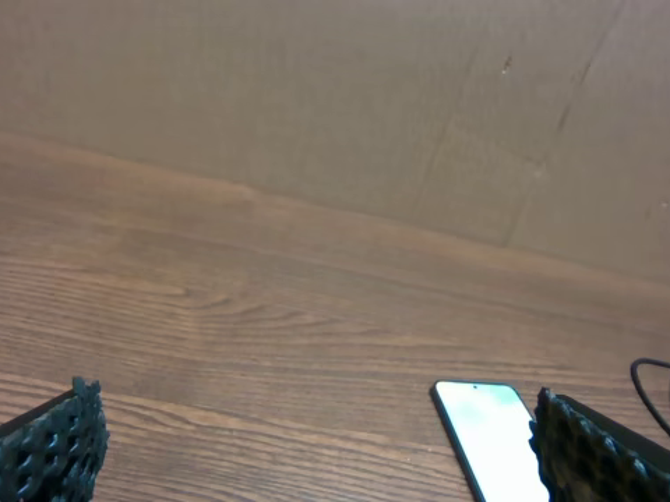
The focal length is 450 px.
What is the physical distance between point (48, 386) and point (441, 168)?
501mm

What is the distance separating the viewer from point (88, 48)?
1.718 ft

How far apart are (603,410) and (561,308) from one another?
16.3 cm

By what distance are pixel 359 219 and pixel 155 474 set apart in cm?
41.5

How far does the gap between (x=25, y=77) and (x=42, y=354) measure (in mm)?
413

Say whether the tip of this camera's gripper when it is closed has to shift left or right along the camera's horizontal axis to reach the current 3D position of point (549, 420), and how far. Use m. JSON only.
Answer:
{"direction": "right", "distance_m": 0.046}

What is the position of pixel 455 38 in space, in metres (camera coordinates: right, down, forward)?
(0.142, -0.250, 0.535)

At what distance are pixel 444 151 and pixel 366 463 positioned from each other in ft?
1.398

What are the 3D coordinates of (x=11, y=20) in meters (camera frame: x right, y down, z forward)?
(-0.372, -0.266, 0.508)

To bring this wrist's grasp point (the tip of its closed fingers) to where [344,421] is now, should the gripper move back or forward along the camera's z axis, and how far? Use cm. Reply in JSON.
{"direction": "forward", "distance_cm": 21.5}

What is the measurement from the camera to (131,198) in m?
0.494

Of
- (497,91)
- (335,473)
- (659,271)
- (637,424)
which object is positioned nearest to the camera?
(335,473)

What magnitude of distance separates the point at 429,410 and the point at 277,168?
1.233 feet

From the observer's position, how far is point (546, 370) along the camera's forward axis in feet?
1.387

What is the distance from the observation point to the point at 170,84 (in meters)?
0.545

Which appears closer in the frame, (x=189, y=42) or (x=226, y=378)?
(x=226, y=378)

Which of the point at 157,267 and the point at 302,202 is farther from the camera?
the point at 302,202

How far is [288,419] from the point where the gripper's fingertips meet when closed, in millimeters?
221

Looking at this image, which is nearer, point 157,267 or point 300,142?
point 157,267

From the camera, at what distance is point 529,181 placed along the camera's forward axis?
620 millimetres

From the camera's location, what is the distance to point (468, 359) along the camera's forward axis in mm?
406

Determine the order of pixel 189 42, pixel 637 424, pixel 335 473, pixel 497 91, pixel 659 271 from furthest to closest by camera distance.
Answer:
1. pixel 659 271
2. pixel 497 91
3. pixel 189 42
4. pixel 637 424
5. pixel 335 473

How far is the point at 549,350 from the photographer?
0.451 m

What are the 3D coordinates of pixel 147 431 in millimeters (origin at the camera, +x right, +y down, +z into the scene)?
(-112, 108, 266)

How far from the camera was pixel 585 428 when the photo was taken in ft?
0.256

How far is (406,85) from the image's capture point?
55.7 cm

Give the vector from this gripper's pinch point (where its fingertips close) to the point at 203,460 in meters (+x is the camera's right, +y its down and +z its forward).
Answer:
(-0.073, 0.088, 0.164)
